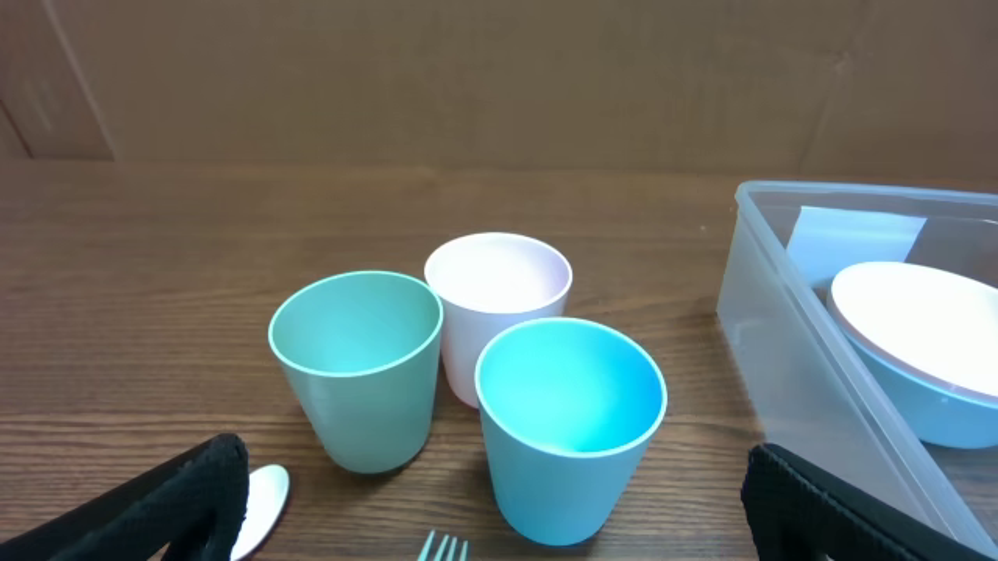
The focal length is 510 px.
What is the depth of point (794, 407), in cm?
25.0
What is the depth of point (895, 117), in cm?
56.4
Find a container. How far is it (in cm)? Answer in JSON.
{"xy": [816, 228], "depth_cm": 33.3}
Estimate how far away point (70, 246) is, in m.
0.430
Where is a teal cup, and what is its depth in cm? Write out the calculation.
Location: (354, 328)
Edges: (331, 277), (420, 449)
Size in pixels = √((420 − 331)² + (449 − 277)²) = 194 px
Actual size ≈ 9.9 cm
Distance = focal length × actual size ÷ size in pixels = 510 × 9.9 ÷ 194 = 26.0 cm
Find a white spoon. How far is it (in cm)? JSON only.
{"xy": [268, 477], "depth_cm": 25.1}
